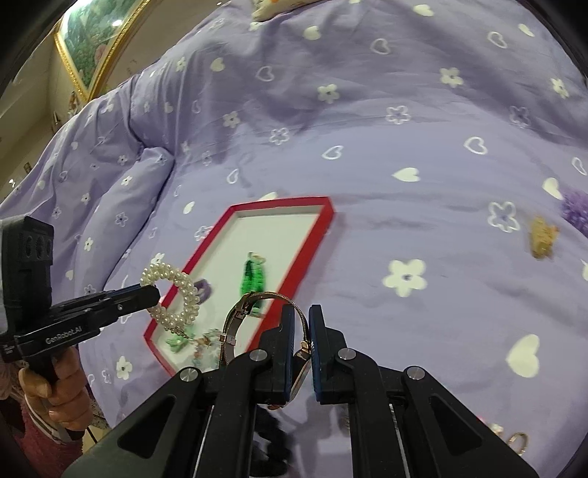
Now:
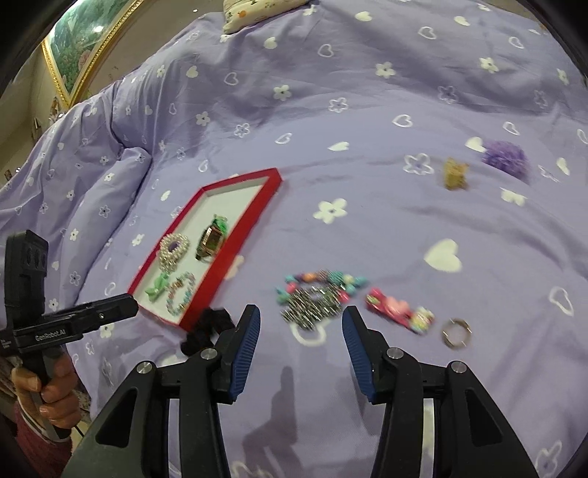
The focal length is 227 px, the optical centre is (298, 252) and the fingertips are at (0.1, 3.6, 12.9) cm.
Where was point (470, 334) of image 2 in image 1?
[527, 442]
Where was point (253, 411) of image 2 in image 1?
out of view
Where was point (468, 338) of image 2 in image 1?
[525, 444]
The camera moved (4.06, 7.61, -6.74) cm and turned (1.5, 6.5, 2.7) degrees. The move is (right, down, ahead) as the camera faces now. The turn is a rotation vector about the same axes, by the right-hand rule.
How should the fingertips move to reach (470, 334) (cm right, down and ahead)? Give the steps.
Match in image 1: (527, 442)
Lens distortion: too large to triangulate
Depth by eye ≈ 12.9 cm
Right of the camera ≈ 13.2 cm
Down from the camera ≈ 6.3 cm
From the fingertips = (right, down, depth) - fingertips = (13.2, 6.3, 12.9) - (0.1, 3.6, 12.9) = (13.1, 2.7, 0.0) cm
Between the fingers? no
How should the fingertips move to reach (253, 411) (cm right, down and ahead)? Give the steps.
Match in image 1: out of view, so can't triangulate
Depth by eye ≈ 14.3 cm
Right of the camera ≈ -3.5 cm
Down from the camera ≈ 12.5 cm
From the fingertips = (right, down, depth) - fingertips = (-3.5, 12.5, 14.3) - (0.1, 3.6, 12.9) = (-3.6, 8.9, 1.4) cm
Between the fingers? no
